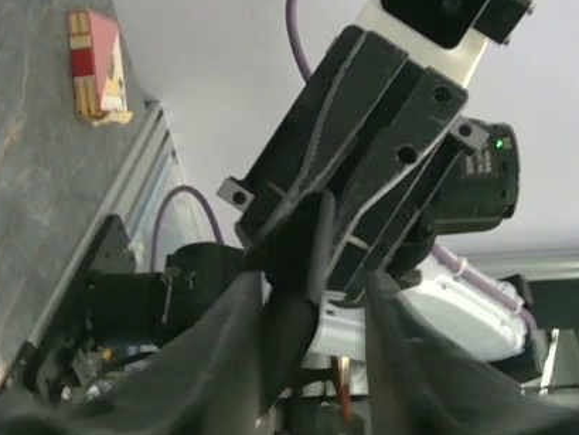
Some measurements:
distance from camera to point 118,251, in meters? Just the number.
0.587
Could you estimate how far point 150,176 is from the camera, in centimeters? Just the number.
70.5
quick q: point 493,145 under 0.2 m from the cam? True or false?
false
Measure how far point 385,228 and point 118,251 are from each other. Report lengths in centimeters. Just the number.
39.0
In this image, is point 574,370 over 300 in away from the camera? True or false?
false
